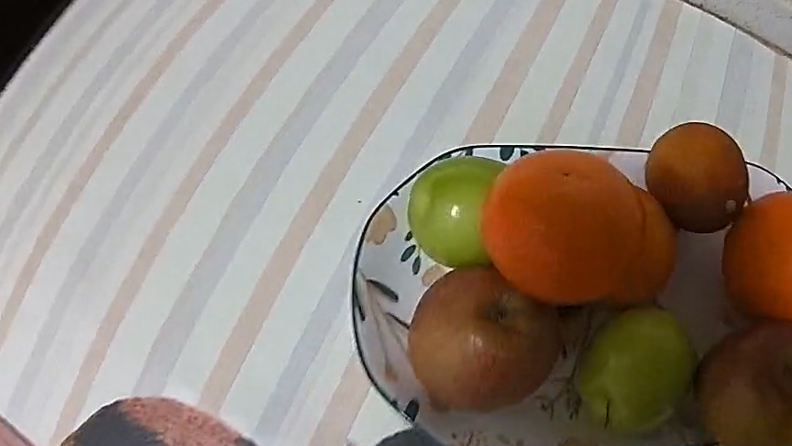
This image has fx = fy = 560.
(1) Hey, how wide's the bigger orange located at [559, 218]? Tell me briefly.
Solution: 0.060 m
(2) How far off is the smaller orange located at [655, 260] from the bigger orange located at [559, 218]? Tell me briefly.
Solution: Approximately 0.075 m.
